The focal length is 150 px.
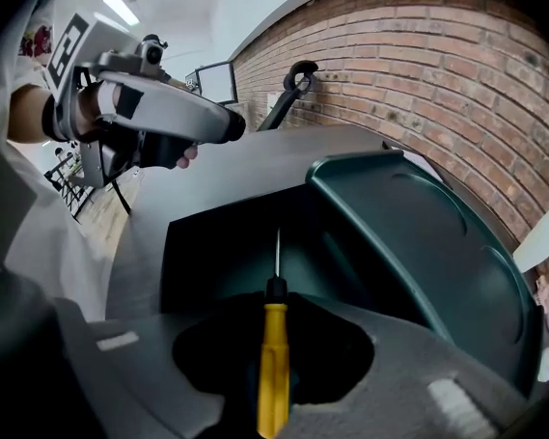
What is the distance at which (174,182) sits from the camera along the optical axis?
0.848 feet

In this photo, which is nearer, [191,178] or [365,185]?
[365,185]

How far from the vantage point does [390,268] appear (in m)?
0.062

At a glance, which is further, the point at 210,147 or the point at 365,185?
the point at 210,147

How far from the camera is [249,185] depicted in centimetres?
22.9

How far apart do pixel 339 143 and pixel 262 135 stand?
22.3 centimetres

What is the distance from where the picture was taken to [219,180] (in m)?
0.245

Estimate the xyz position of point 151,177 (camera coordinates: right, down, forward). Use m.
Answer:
(-0.300, -0.105, 0.293)

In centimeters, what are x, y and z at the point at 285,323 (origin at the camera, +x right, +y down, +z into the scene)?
(0.8, 7.7, 9.4)

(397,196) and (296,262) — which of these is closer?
(397,196)

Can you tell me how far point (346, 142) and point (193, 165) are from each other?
1.344ft

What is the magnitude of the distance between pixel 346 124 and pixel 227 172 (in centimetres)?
56.7

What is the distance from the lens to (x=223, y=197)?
0.213 meters

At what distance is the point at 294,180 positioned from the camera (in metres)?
0.232

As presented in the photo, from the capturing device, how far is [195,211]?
194mm

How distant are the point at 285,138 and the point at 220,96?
1.361 m

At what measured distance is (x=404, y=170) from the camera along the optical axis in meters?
0.121
